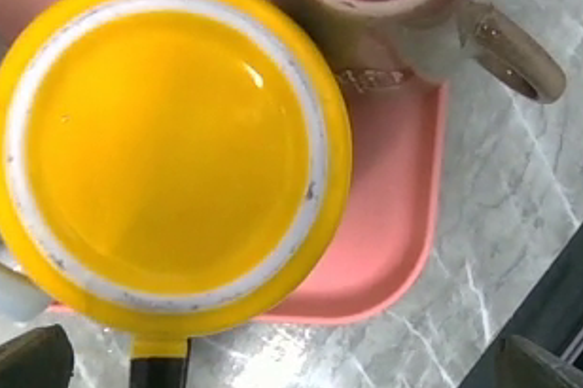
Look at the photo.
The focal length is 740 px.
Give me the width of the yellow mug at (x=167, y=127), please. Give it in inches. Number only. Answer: 3.1
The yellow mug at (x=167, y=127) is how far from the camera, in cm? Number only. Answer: 16.1
